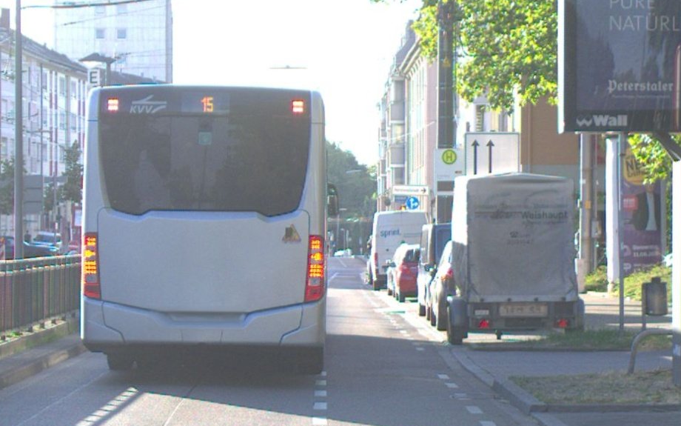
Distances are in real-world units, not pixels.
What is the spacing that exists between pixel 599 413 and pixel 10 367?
7.19 metres

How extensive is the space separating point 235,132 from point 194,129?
1.40ft

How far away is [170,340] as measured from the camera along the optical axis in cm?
2544

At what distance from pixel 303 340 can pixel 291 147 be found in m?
1.94

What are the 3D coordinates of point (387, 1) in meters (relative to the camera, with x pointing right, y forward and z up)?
(1.34, 72.25, 5.94)

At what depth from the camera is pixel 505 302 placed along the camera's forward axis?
37391 mm

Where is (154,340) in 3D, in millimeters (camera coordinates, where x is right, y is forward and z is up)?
(-1872, 25444, -1275)

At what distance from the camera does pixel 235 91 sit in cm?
2549

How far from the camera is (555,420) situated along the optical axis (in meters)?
22.0

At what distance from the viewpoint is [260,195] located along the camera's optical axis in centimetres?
2548

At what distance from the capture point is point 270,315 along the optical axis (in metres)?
25.4

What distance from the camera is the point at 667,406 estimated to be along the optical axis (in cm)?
2230

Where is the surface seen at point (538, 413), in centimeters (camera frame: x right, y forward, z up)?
(180, 2314, -182)

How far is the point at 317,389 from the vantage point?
26.0 metres

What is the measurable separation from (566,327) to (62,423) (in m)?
17.7

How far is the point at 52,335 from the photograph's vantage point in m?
31.7
